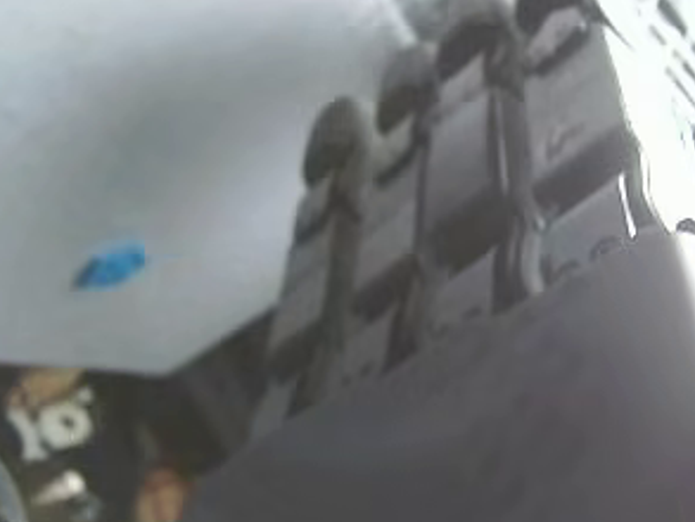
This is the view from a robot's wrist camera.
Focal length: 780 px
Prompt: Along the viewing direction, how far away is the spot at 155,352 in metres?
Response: 0.870

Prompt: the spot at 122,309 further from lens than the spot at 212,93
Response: Yes.

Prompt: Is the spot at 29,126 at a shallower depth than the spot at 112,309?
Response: Yes.

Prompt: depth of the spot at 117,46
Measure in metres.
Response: 0.364

